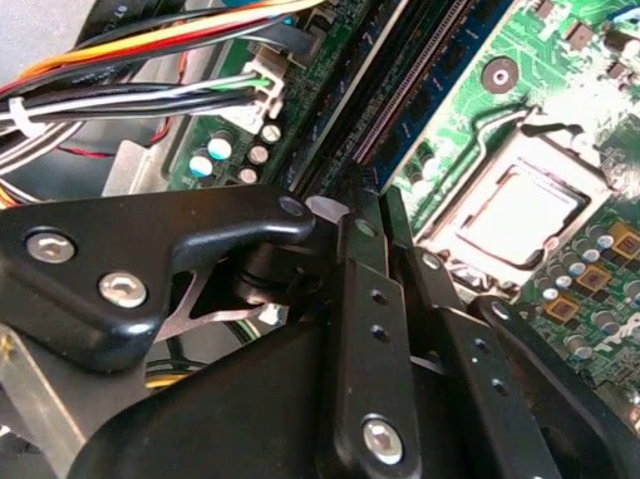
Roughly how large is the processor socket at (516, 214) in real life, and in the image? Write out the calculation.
Real span: about 5.7 cm
Opposite edges: (467, 268), (572, 153)
Span in pixels = sqrt((572 - 467)^2 + (268 - 153)^2) = 156 px
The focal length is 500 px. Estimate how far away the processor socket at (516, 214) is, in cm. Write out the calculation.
Depth = focal length * real span / span in pixels = 500 * 5.7 / 156 = 18.3 cm
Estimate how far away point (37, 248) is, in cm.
7.3
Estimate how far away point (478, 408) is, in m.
0.08
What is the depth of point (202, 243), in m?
0.09
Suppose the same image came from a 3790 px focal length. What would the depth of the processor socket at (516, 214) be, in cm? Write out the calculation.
Depth = focal length * real span / span in pixels = 3790 * 5.7 / 156 = 138.5 cm
